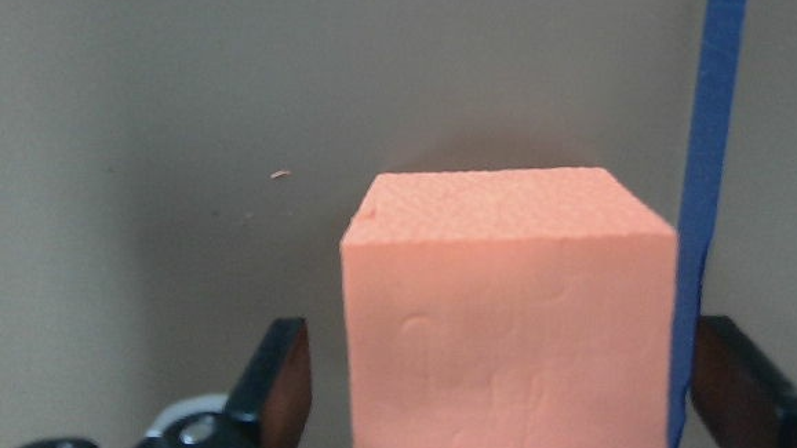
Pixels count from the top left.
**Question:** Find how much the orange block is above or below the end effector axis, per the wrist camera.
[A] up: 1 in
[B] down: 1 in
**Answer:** [A] up: 1 in

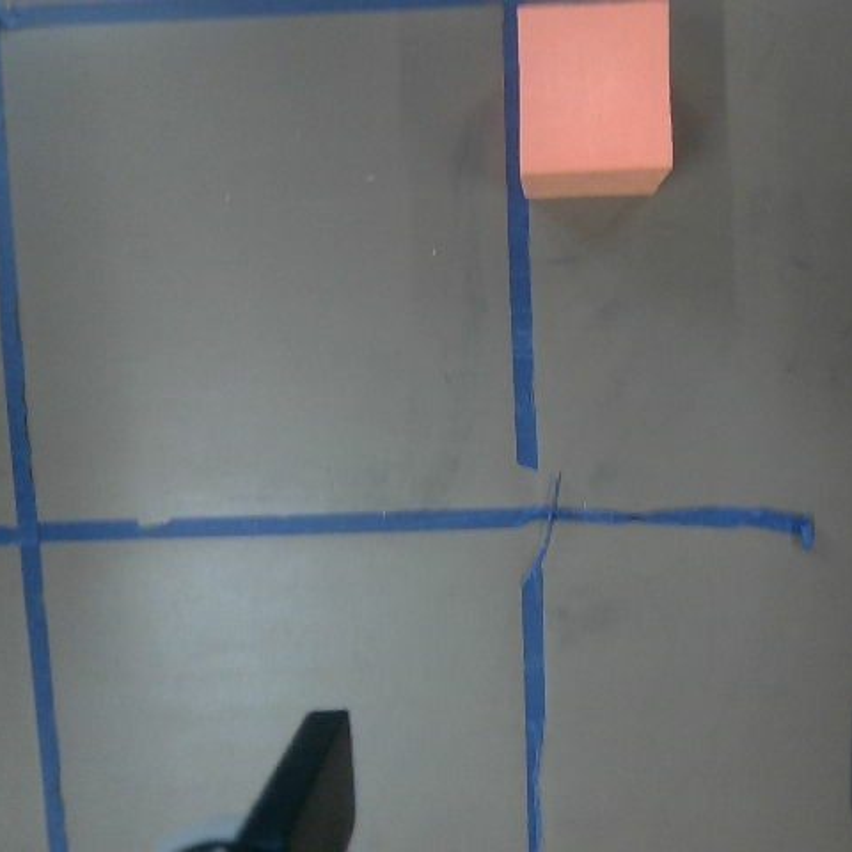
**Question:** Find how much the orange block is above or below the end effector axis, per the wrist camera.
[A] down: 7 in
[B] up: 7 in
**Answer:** [B] up: 7 in

